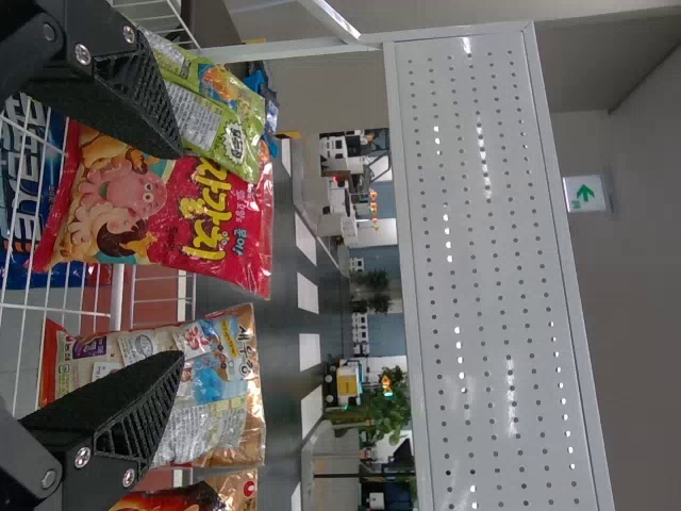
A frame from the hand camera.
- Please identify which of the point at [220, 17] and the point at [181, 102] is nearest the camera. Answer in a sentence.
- It looks like the point at [181, 102] is nearer.
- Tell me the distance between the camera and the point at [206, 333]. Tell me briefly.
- Approximately 43.4 centimetres.
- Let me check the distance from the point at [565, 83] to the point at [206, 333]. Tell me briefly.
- Best guess: 233.1 centimetres.
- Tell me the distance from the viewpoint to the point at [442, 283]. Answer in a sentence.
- It's about 46.9 centimetres away.
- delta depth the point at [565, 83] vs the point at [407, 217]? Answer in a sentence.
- It's 164.9 centimetres farther away.
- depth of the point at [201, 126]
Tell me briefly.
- Close to 45.2 centimetres.
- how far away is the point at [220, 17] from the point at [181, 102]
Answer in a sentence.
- I'd say 129.0 centimetres.
